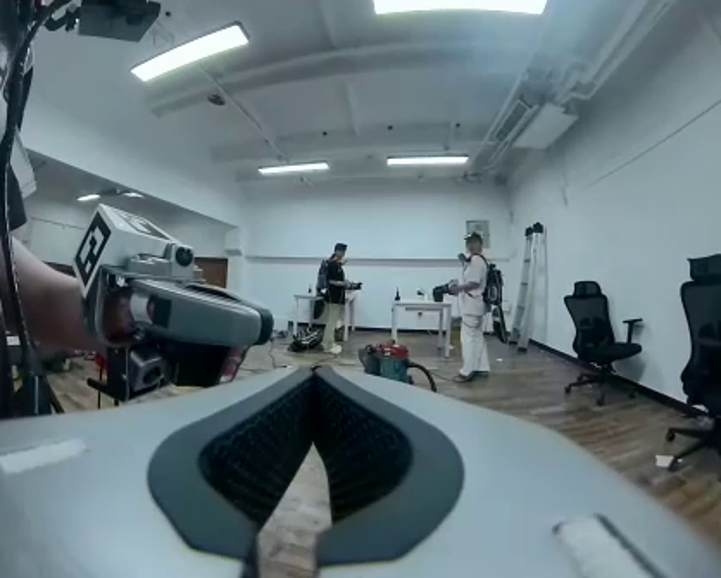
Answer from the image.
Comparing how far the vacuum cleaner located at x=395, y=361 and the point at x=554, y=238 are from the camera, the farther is the point at x=554, y=238.
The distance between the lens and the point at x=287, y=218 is 5.23m.
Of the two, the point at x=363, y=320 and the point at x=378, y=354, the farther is the point at x=363, y=320.
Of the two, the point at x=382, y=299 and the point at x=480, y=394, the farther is the point at x=382, y=299.
